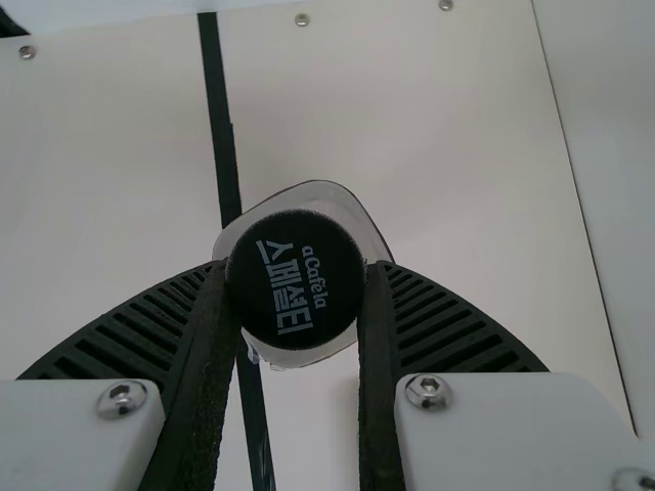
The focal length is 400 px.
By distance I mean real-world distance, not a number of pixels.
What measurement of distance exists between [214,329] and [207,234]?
27.1 centimetres

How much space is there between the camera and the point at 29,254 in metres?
0.340

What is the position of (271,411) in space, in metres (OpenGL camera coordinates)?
(-0.046, -0.136, -0.327)

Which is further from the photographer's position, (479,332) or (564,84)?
(564,84)

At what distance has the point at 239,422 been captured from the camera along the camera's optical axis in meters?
0.325

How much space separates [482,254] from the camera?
351mm

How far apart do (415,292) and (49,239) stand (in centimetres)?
35.6

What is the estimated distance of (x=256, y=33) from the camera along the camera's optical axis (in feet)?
1.232

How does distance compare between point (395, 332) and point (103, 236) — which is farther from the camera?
point (103, 236)

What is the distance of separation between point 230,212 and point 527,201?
0.264 m

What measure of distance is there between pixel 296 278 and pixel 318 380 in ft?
0.819

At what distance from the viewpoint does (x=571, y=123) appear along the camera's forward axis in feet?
1.182

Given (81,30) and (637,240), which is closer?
(637,240)

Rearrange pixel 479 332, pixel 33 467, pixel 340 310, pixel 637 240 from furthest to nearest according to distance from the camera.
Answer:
pixel 637 240 > pixel 340 310 > pixel 479 332 > pixel 33 467

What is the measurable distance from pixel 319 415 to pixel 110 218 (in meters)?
0.245

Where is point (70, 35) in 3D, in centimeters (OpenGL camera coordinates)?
(-24.0, 19.5, -37.0)

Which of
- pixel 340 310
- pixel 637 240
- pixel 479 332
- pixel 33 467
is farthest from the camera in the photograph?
pixel 637 240

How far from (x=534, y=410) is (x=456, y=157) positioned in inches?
13.06

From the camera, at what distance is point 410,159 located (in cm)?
36.2

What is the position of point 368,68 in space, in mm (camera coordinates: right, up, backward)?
(38, 165, -373)

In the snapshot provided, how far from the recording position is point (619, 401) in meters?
0.336

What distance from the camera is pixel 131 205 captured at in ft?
1.143

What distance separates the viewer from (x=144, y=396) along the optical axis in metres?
0.063
